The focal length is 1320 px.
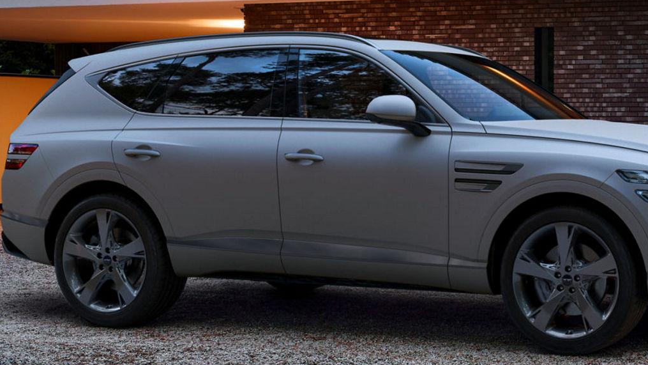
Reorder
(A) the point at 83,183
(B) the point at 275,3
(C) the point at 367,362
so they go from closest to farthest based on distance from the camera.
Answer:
(C) the point at 367,362 → (A) the point at 83,183 → (B) the point at 275,3

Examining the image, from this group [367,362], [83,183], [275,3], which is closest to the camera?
[367,362]

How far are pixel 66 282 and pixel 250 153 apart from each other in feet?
5.22

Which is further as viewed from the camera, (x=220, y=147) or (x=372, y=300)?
(x=372, y=300)

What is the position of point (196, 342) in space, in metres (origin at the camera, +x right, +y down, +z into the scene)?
(-0.77, 0.97, 8.10)

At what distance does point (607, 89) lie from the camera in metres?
13.5

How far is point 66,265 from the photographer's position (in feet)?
29.0

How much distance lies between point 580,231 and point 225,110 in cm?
249

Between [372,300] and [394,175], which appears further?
[372,300]

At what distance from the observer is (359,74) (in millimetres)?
8134

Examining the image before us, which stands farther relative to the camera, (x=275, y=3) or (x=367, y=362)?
(x=275, y=3)

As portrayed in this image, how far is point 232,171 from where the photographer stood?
826 centimetres

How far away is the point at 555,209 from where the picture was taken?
732cm

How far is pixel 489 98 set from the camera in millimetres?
8080

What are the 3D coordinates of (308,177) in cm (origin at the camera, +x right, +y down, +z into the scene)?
(-9, -3, 801)

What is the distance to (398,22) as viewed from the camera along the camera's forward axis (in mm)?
14412

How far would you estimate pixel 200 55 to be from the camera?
28.8 feet

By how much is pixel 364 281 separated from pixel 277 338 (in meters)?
0.72

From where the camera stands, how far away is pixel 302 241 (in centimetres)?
809

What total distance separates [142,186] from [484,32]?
253 inches

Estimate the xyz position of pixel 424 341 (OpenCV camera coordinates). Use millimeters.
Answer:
(613, 965, 8083)

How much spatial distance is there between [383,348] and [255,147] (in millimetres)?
1470

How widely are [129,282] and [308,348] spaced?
145 cm
